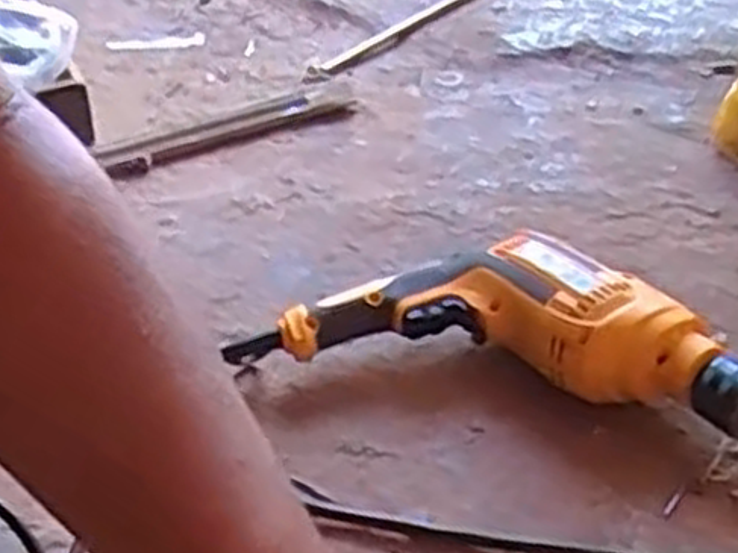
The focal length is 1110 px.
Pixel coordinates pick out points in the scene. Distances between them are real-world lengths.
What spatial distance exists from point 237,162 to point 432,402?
1.200ft

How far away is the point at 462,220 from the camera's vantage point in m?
0.906

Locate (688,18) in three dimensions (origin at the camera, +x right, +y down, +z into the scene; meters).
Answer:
(0.356, -0.287, 1.220)

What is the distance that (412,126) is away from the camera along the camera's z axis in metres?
1.065

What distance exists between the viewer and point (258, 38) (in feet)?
4.109

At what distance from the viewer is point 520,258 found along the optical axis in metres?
0.736

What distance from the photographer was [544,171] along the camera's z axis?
0.976 metres

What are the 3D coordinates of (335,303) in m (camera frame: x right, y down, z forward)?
(-0.022, 0.018, 0.743)

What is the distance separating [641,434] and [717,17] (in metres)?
0.680

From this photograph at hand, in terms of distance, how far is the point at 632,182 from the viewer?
0.955 m

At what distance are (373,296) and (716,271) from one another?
0.880 feet

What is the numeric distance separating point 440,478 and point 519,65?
621mm

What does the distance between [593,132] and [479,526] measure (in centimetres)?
52.0

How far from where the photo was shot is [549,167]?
3.233 feet

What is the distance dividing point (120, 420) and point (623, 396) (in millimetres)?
435

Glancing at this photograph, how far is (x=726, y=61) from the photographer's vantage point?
3.695 ft

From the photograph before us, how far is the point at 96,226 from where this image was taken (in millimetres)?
329

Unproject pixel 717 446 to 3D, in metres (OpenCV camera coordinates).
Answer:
(0.210, 0.101, 0.673)
